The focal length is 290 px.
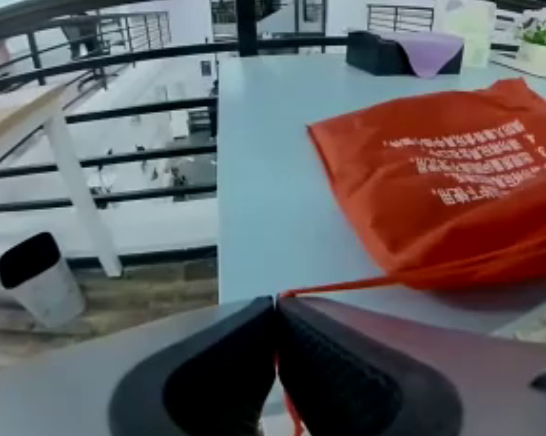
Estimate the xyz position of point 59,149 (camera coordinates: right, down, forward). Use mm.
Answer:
(-629, -176, 711)

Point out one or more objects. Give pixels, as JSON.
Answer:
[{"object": "thin red drawstring cord", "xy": [379, 284]}]

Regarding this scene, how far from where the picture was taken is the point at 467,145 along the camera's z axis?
22.1 cm

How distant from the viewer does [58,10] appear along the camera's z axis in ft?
1.879

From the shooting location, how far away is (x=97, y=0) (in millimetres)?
583

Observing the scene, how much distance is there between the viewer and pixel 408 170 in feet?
0.629

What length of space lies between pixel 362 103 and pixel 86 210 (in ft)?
2.959

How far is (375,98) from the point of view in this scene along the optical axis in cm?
40.8

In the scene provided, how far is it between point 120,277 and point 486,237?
1.203 m

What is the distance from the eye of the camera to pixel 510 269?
12.5 centimetres

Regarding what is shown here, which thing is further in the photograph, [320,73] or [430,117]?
[320,73]

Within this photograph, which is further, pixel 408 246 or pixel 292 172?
pixel 292 172

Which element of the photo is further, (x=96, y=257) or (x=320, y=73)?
(x=96, y=257)

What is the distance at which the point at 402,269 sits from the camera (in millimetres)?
135

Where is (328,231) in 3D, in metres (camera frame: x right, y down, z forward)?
(0.037, 0.009, 0.192)

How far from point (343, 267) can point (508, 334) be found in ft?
0.326

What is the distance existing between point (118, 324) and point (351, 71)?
105.8 cm

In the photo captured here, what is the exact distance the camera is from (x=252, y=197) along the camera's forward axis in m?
0.222
